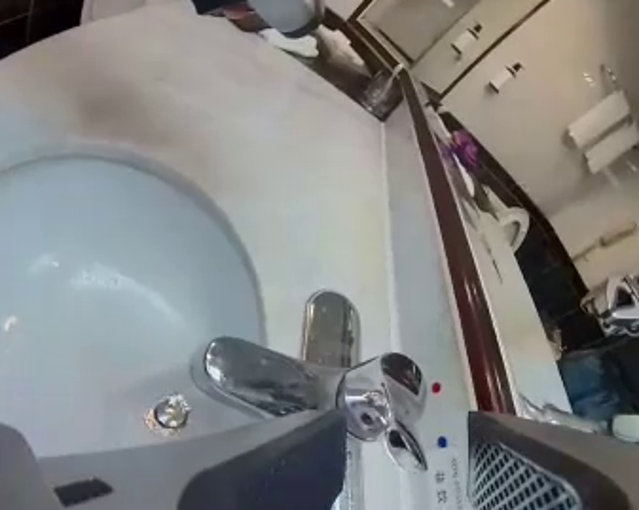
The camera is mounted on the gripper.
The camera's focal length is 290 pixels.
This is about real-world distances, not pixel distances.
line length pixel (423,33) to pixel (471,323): 53 in
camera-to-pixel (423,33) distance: 40 in
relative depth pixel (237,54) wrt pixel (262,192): 7 in
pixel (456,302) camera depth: 10 in
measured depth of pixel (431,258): 13 in
